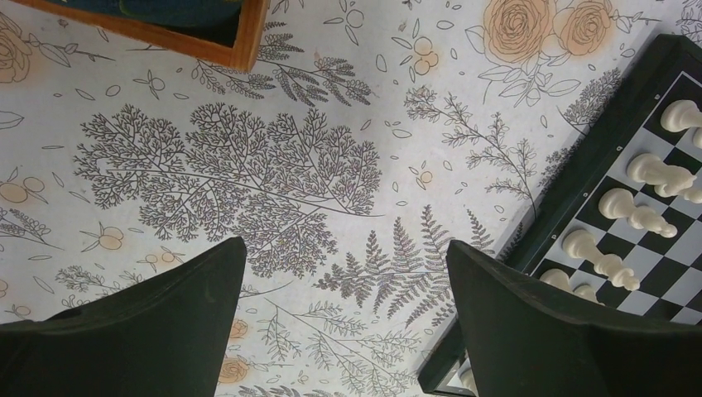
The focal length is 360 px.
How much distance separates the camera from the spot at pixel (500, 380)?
98 mm, roughly.
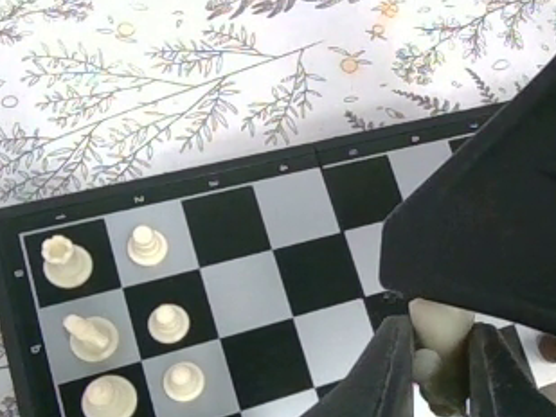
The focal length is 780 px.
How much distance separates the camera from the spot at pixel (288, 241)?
350 mm, roughly.
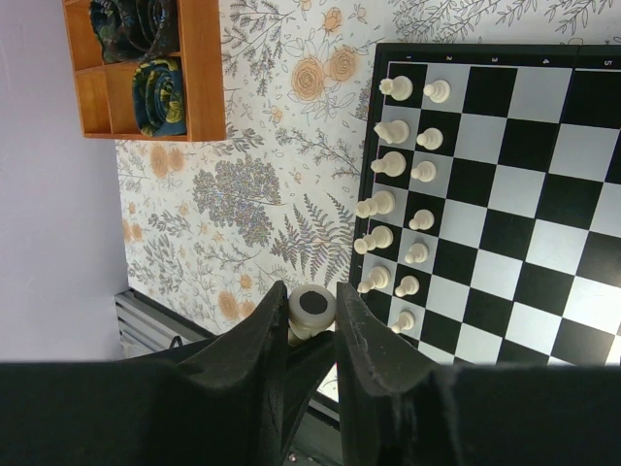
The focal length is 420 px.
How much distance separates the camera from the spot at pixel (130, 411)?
31 mm, roughly.
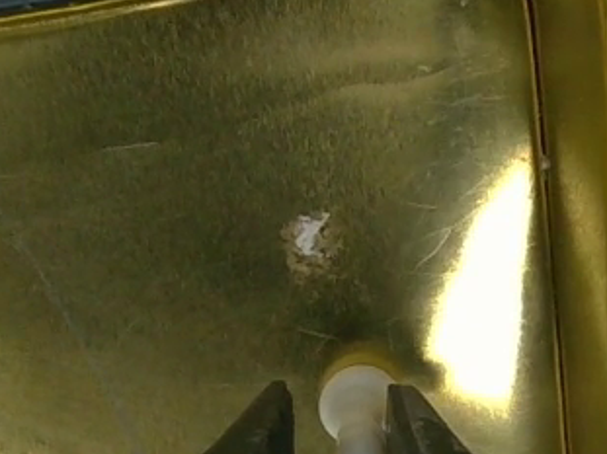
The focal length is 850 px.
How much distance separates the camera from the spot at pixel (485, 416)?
160 mm, roughly.
